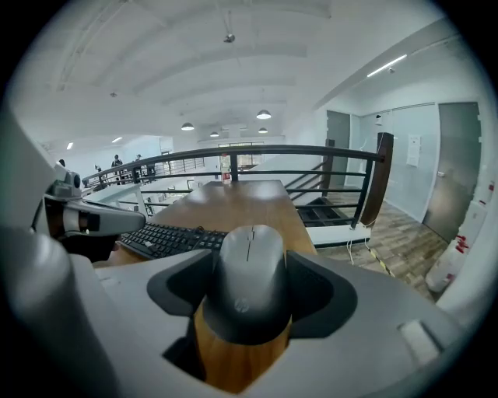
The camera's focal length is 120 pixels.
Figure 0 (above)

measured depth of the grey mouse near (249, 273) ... 7 centimetres
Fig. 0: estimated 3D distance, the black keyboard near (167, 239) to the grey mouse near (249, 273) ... 29 centimetres
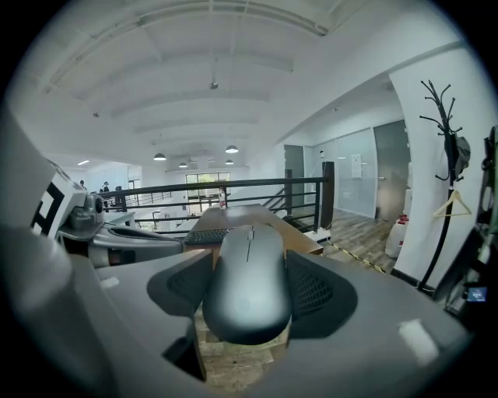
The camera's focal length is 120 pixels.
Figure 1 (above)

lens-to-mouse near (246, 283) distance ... 7 centimetres
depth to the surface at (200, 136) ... 514 centimetres
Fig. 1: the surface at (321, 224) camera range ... 190 centimetres
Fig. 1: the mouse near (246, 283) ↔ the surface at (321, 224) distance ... 230 centimetres
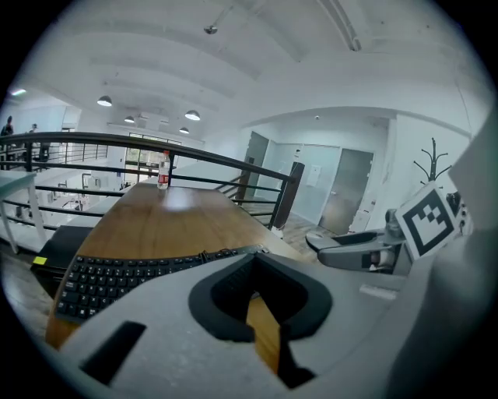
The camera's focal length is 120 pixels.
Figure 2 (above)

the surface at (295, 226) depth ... 273 centimetres
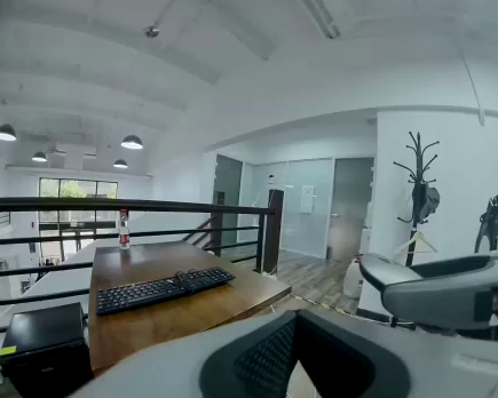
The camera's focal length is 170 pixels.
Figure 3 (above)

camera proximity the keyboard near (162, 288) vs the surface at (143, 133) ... the keyboard near (162, 288)
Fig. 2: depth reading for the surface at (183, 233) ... 31 centimetres
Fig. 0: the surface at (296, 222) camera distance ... 36 centimetres
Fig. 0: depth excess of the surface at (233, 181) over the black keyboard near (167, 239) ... 67 centimetres
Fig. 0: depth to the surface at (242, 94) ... 387 centimetres
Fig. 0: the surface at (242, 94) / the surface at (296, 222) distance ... 546 centimetres
